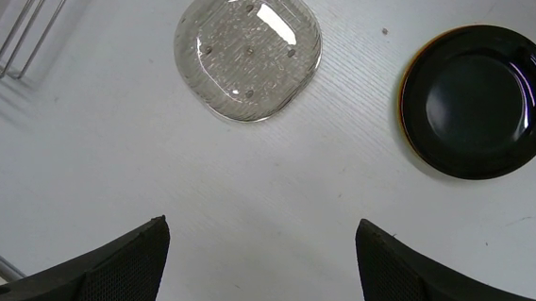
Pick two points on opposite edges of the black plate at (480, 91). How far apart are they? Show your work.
Physical span ~ 14.9 cm
Edges: (479, 25), (479, 178)
Apparent span = 178 - 25 = 153 px
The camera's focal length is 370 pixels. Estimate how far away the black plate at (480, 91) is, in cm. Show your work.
Distance from the camera = focal length * physical span / apparent span = 370 * 14.9 / 153 = 36.0 cm
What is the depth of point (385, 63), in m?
0.391
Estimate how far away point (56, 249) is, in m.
0.447
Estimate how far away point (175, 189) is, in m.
0.426
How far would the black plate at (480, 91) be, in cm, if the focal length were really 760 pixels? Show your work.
Distance from the camera = focal length * physical span / apparent span = 760 * 14.9 / 153 = 74.0 cm
